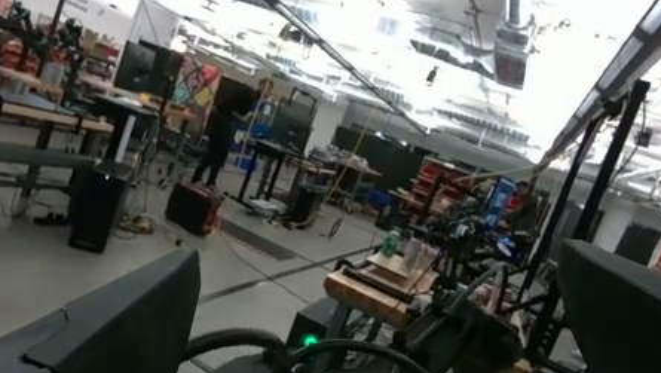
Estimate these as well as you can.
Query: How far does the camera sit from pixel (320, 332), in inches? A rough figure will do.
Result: 90 in
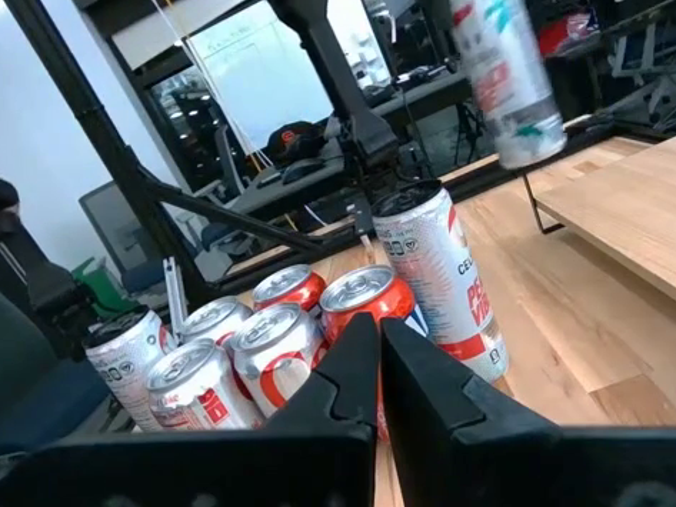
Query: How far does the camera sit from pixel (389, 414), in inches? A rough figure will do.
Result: 4 in
